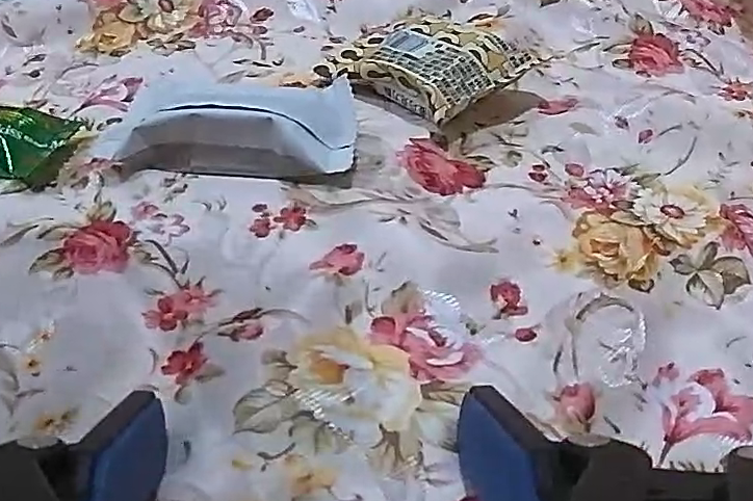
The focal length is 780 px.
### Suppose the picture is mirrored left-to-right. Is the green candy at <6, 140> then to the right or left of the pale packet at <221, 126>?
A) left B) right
B

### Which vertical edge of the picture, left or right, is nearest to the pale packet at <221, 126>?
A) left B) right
A

